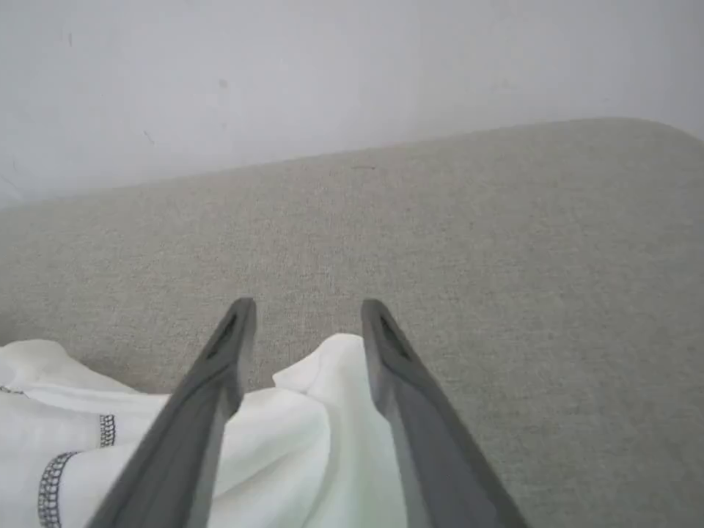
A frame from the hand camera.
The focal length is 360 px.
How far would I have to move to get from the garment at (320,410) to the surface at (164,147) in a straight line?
45.8cm.

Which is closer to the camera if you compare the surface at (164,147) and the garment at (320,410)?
The garment at (320,410).

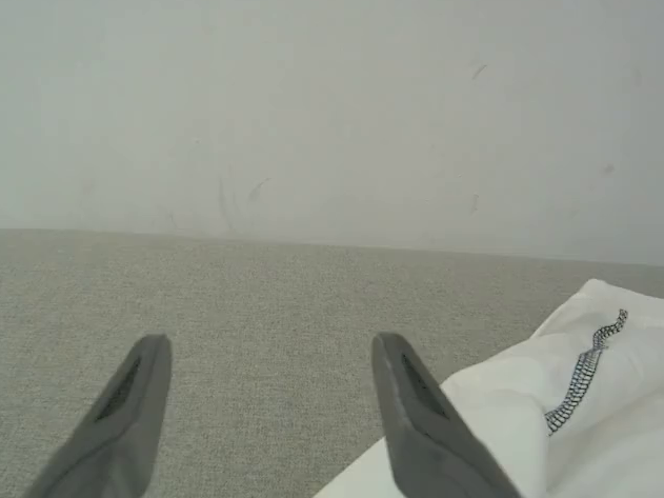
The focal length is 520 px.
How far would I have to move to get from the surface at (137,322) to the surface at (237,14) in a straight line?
30.4cm.

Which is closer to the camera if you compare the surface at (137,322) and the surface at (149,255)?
The surface at (137,322).

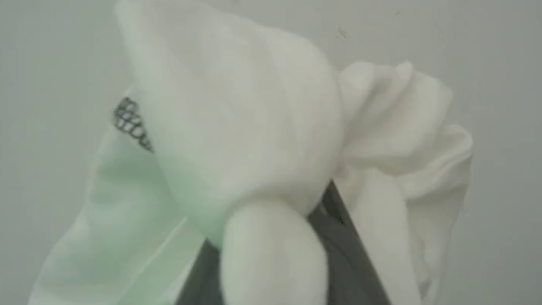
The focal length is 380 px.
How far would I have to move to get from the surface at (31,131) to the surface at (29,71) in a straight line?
6.3cm.

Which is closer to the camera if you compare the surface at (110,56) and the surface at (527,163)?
The surface at (110,56).

